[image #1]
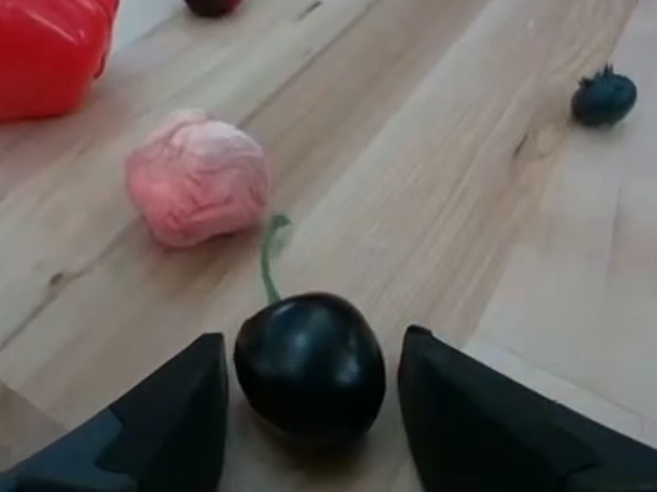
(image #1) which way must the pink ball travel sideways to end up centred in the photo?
right
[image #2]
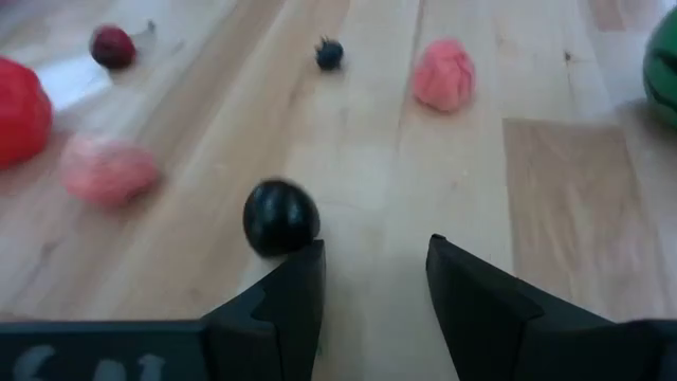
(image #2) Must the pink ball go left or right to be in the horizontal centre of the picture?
left
